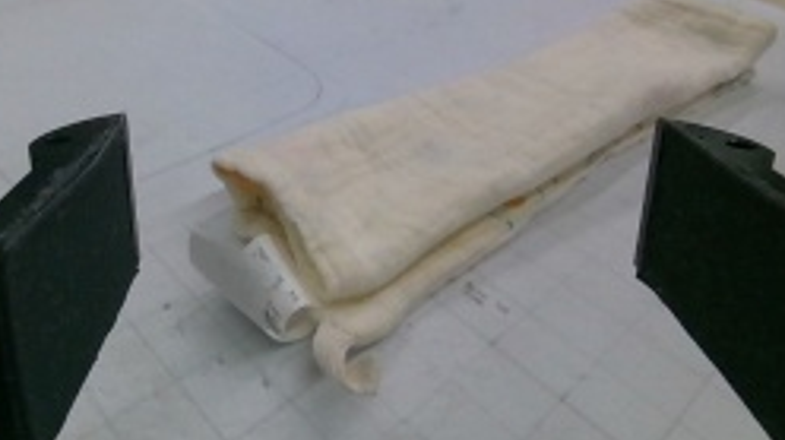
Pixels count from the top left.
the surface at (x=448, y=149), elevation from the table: 0.6 in
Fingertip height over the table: 3.7 in
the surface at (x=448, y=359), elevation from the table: 0.0 in
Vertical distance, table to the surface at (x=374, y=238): 0.7 in
